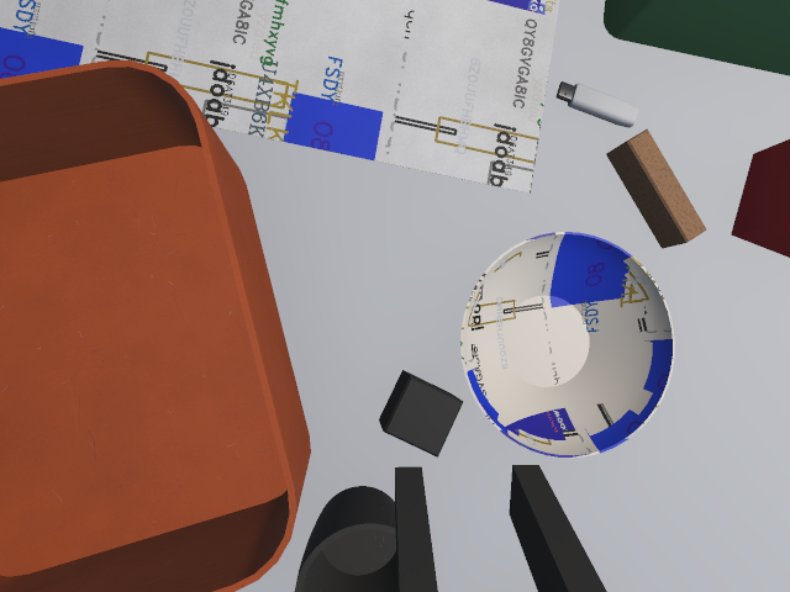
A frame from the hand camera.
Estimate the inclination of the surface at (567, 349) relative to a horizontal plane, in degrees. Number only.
0

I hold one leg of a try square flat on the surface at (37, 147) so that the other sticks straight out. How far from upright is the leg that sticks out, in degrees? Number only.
90

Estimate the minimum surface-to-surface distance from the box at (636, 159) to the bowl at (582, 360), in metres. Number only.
0.029

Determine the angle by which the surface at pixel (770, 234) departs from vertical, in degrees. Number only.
0

